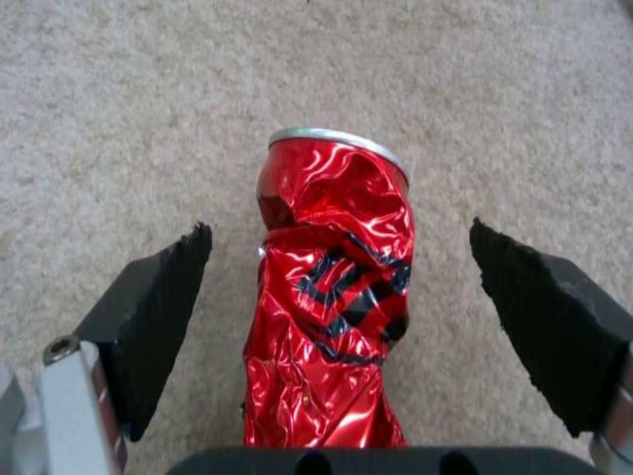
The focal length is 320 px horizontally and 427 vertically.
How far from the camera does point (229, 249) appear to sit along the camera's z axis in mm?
136

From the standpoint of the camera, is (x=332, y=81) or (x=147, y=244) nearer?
(x=147, y=244)

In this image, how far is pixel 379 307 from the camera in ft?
0.312

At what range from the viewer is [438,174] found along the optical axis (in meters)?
0.165

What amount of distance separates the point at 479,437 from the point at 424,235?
0.065 metres

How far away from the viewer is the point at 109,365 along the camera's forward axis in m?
0.068

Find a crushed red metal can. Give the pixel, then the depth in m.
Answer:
[329, 291], 0.094 m

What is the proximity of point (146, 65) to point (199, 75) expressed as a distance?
28 millimetres

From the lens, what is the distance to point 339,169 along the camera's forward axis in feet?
0.329

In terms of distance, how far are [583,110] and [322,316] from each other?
212mm

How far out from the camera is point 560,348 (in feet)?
0.276

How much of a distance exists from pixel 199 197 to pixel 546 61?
233 millimetres

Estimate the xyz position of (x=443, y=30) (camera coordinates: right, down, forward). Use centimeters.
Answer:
(8.6, -10.5, 21.7)

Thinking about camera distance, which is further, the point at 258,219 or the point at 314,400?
the point at 258,219

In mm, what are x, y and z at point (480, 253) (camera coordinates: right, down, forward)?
(60, 4, 118)

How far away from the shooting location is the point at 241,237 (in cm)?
13.9

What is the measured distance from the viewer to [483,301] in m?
0.139

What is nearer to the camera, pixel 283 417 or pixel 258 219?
pixel 283 417
